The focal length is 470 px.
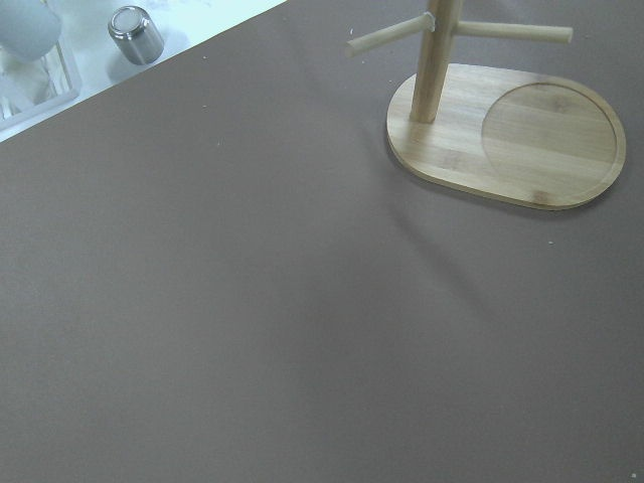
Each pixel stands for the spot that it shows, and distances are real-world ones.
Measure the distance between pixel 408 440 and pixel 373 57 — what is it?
37.1cm

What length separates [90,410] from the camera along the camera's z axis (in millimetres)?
400

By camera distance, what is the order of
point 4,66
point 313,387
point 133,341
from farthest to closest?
point 4,66 > point 133,341 > point 313,387

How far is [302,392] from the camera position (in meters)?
0.389

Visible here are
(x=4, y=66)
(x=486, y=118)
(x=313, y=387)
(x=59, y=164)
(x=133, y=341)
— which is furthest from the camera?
(x=4, y=66)

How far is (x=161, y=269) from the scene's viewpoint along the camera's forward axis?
1.430 feet

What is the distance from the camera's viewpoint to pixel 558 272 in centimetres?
40.2

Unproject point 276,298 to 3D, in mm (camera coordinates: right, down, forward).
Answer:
(-41, 48, 417)

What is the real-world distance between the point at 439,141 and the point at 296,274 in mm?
185

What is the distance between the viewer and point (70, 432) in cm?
39.5

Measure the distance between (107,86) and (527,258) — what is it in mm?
574

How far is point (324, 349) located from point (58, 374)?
23.6cm

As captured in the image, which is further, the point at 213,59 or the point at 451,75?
the point at 213,59

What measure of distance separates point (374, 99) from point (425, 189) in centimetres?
11.1

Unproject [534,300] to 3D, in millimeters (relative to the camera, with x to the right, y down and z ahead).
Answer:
(180, 47, 397)

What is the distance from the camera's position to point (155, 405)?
0.396 meters

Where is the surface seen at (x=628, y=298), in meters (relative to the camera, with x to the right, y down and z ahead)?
(0.256, 0.045, 0.391)

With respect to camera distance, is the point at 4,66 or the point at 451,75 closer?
the point at 451,75

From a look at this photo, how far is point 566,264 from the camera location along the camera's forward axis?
1.325ft

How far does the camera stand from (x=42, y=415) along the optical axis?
15.83 inches

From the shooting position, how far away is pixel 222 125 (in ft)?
1.577

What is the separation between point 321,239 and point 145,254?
0.167m

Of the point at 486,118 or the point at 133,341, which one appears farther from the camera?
the point at 486,118
